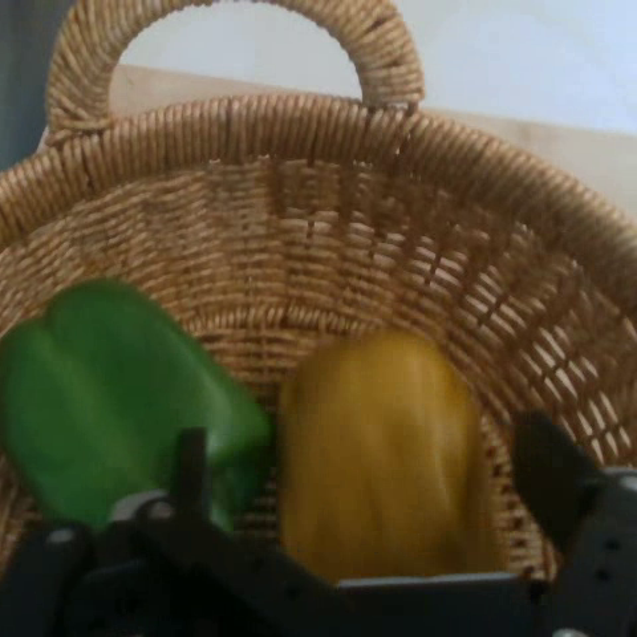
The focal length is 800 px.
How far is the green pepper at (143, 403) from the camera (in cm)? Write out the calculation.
Physical span ≈ 6.4 cm
Endpoints: (42, 509), (200, 346)
Apparent span = √((200 - 42)² + (509 - 346)²) = 227 px
Depth = focal length · physical span / apparent span = 800 · 6.4 / 227 = 22.6 cm
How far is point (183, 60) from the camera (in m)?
0.338
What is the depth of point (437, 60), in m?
0.335
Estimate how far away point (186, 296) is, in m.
0.283
